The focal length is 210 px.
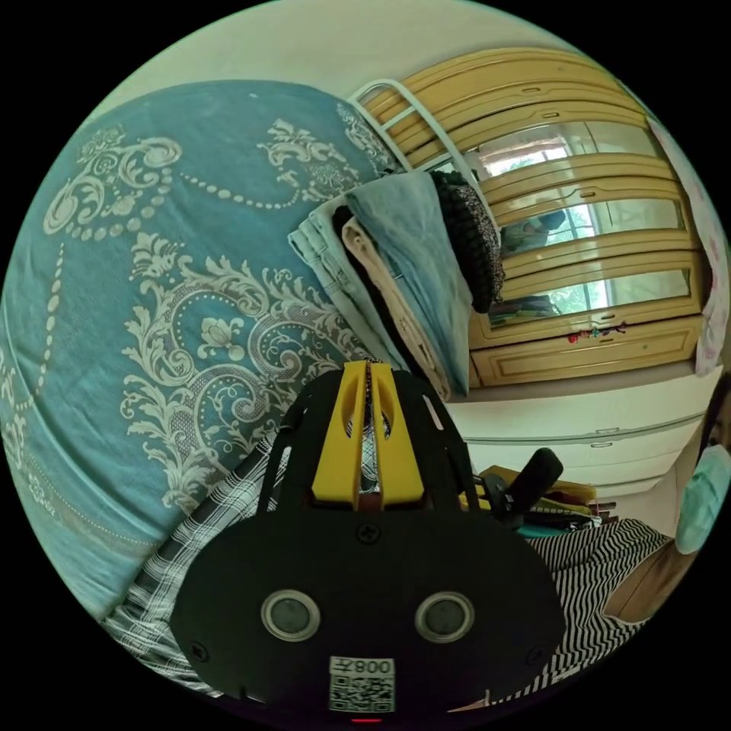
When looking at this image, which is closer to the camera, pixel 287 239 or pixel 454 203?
pixel 287 239

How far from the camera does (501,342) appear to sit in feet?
3.648

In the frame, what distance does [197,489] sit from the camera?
158mm

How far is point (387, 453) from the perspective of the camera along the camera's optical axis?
0.242 ft

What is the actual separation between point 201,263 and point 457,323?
397 millimetres

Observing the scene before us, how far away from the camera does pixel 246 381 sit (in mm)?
212

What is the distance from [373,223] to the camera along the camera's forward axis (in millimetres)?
216

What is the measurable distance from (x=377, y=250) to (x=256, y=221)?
171 mm

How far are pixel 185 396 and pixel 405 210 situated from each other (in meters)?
0.359

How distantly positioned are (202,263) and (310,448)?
24.4 centimetres

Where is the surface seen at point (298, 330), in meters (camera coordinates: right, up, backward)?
(-0.090, 0.055, -0.262)

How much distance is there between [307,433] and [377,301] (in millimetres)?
267

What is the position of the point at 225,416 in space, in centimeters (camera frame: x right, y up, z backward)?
(-15.1, -4.6, -19.2)

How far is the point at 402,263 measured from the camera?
0.245m

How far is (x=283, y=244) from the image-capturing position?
9.86 inches

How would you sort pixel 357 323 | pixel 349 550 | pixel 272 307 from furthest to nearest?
pixel 357 323, pixel 272 307, pixel 349 550

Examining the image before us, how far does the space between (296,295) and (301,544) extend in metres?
0.277

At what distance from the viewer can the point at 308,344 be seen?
0.272 meters

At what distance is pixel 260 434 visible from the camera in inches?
8.57

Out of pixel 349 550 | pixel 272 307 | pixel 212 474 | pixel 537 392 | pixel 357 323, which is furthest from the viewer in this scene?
pixel 537 392

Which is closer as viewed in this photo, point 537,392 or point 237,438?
point 237,438

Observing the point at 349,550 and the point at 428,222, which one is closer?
the point at 349,550

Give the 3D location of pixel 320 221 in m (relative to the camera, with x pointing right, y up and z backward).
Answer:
(-0.064, 0.203, -0.242)
